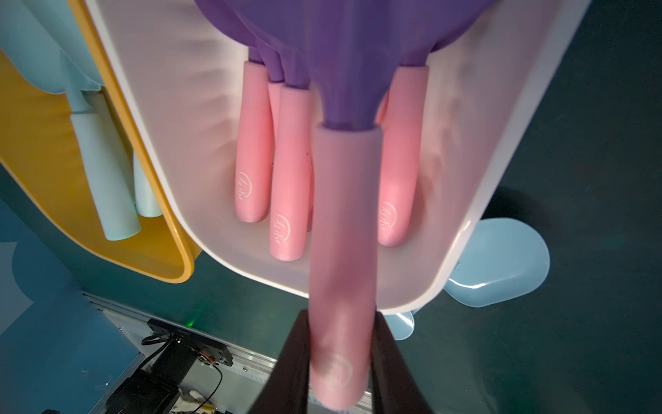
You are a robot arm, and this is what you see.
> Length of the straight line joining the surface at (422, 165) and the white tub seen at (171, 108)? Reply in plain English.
The white tub seen at (171, 108) lies at a distance from the surface at (422, 165) of about 143 mm.
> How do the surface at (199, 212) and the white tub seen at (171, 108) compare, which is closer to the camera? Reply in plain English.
Weighing the surface at (199, 212) against the white tub seen at (171, 108) for camera distance, the nearer is the white tub seen at (171, 108).
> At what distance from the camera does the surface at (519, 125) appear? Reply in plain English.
The surface at (519, 125) sits 74 mm from the camera.
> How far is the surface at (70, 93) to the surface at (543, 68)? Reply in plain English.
The distance from the surface at (70, 93) to the surface at (543, 68) is 282 mm.
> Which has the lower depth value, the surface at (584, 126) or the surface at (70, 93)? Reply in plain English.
Comparing the surface at (584, 126) with the surface at (70, 93), the nearer to the camera is the surface at (584, 126).
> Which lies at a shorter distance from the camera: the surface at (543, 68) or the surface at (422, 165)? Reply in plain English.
Measured from the camera, the closer of the surface at (543, 68) and the surface at (422, 165) is the surface at (543, 68).
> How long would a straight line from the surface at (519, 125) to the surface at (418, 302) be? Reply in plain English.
Between the surface at (519, 125) and the surface at (418, 302), the distance is 91 mm.
